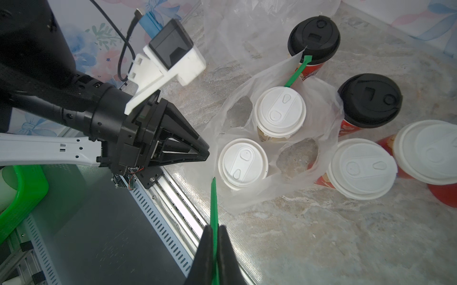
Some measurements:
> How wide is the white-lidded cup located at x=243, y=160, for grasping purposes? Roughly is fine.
88 millimeters.
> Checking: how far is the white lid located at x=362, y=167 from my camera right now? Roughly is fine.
241 millimeters.
